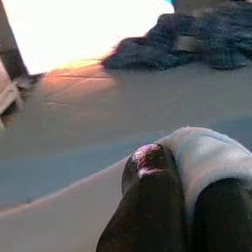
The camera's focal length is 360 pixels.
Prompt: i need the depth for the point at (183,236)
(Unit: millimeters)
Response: It's about 62 mm away.

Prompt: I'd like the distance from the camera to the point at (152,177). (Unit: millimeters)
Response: Estimated at 73 mm.

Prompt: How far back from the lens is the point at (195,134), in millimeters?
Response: It's about 90 mm away.

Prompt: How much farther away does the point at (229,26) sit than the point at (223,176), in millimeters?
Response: Around 455 mm deeper.

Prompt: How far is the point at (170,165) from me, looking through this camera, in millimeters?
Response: Depth: 80 mm.

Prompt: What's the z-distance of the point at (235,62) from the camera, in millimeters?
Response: 489 mm or so.

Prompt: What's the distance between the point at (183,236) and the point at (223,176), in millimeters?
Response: About 16 mm apart.

